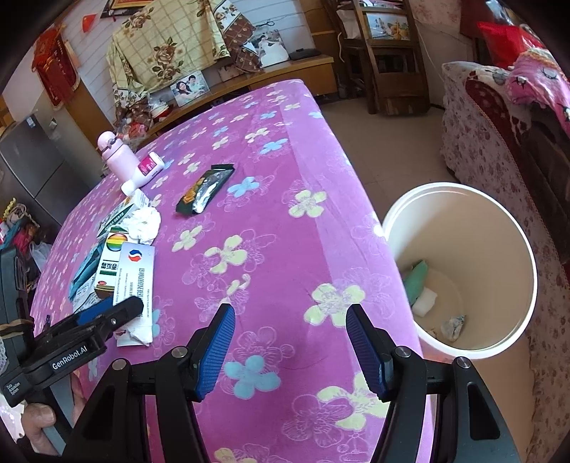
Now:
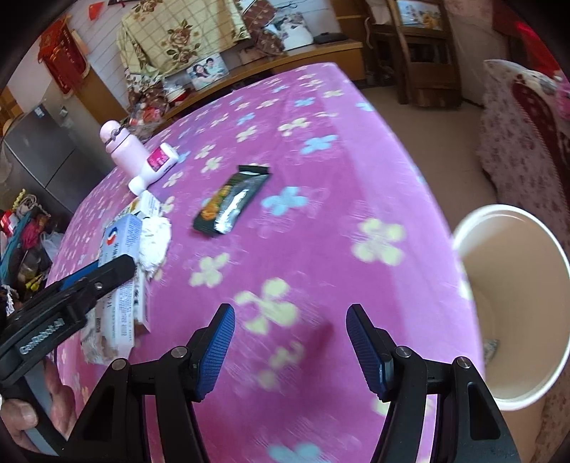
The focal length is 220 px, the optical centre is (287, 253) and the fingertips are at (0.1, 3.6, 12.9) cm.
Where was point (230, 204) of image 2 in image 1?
[205, 193]
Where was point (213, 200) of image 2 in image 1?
[192, 189]
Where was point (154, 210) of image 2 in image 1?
[145, 204]
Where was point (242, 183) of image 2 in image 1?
[213, 176]
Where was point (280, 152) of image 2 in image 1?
[244, 155]
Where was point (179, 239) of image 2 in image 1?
[165, 222]
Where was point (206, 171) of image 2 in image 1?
[187, 173]
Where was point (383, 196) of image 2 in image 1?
[315, 175]
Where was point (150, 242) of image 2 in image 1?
[143, 223]
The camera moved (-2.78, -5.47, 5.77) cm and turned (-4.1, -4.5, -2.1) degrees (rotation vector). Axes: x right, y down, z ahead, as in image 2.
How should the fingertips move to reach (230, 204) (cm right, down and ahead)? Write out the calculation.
In image 1: (205, 193)
Lens distortion: too large to triangulate
Depth by eye ≈ 20.0 cm
Right of the camera ≈ -5.4 cm
Down from the camera ≈ -4.6 cm
Offset = (right, down, depth) − fingertips = (-5.4, -4.6, 20.0) − (0.1, 3.6, 12.9) = (-5.5, -8.2, 7.1) cm
Between the fingers? no
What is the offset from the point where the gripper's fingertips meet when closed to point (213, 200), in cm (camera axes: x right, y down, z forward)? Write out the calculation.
In image 1: (192, 189)
Lens distortion: too large to triangulate
Depth by eye ≈ 20.3 cm
Right of the camera ≈ -7.2 cm
Down from the camera ≈ -5.2 cm
Offset = (right, down, depth) − fingertips = (-7.2, -5.2, 20.3) − (0.1, 3.6, 12.9) = (-7.3, -8.8, 7.4) cm
Between the fingers? no
